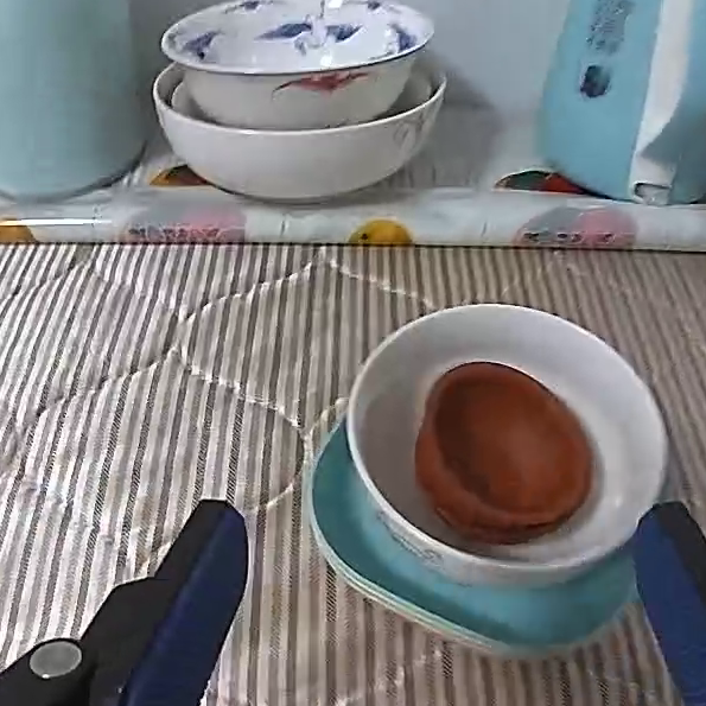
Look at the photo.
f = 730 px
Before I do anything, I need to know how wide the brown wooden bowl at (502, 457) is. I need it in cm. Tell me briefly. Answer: About 7.0 cm, judging by the image.
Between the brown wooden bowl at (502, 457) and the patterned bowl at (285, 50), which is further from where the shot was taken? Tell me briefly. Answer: The patterned bowl is further.
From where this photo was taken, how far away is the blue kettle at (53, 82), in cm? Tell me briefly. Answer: Its depth is about 41.0 cm.
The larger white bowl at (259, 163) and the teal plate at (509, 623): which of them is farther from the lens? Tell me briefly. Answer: I think the larger white bowl.
